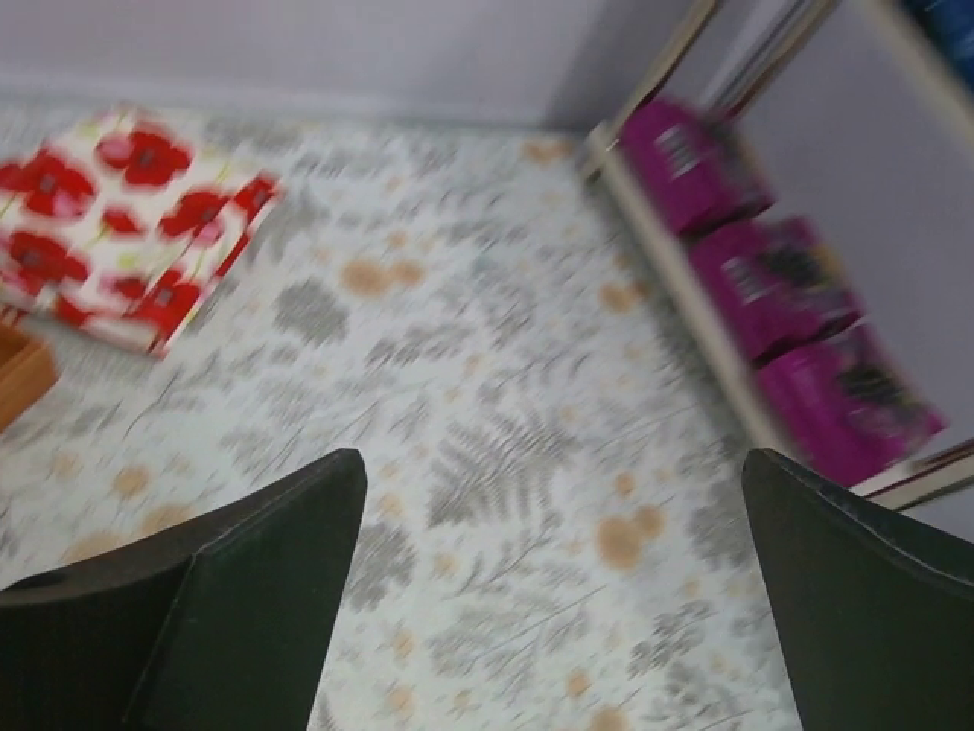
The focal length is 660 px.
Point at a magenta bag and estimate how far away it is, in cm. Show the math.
Pixel: (860, 425)
Opposite edges: (812, 344), (891, 466)
Apparent span = sqrt((891 - 812)^2 + (466 - 344)^2) = 145 px
Real span ≈ 12.4 cm
Distance from the camera = focal length * real span / apparent span = 660 * 12.4 / 145 = 56.4 cm
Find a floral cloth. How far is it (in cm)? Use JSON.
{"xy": [99, 232], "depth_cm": 45.2}
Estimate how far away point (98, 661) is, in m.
0.063
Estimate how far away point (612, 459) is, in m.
0.597
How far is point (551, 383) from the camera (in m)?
0.606
